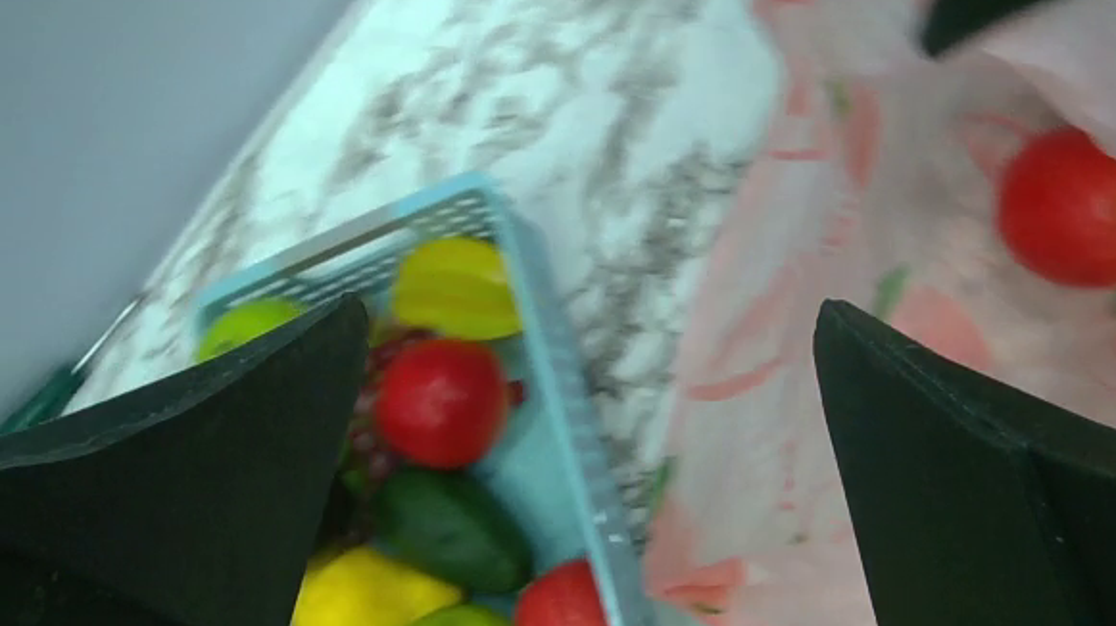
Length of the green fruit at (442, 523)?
94 millimetres
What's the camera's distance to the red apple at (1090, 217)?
345 millimetres
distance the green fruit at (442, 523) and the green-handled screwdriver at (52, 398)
364 millimetres
